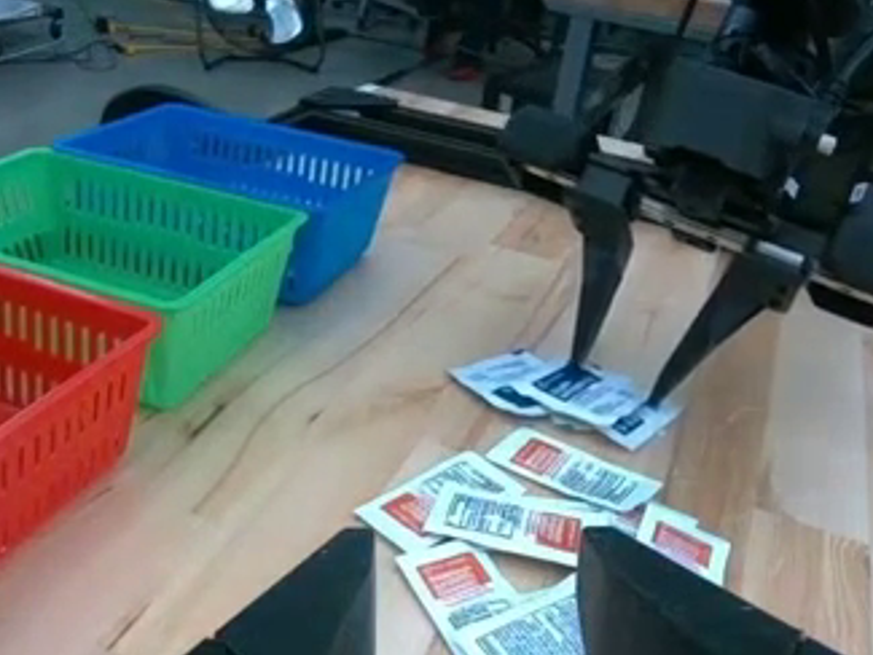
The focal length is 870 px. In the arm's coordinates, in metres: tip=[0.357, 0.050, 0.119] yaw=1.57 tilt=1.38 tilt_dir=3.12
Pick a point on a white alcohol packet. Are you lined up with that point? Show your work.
White alcohol packet: at (460, 586)
Spot straight below the gripper: below the image
Error right in the image ≈ 0.018 m
Error up in the image ≈ 0.135 m
Image right, in the arm's axes = (cos(yaw), sin(yaw)) = (cos(1.57), sin(1.57)) = (0.001, 1.000)
Image up, in the arm's axes = (-sin(yaw), cos(yaw)) = (-1.000, 0.001)
Move = error right × image right + error up × image up = 0.018 × (0.001, 1.000) + 0.135 × (-1.000, 0.001) = (-0.135, 0.018) m
Goal = tip + move = (0.357, 0.050) + (-0.135, 0.018) = (0.222, 0.068) m
Length of the move = √((-0.135)² + 0.018²) = 0.136 m
Lined up (within 0.02 m)? 0.136 ≥ 0.02, so no
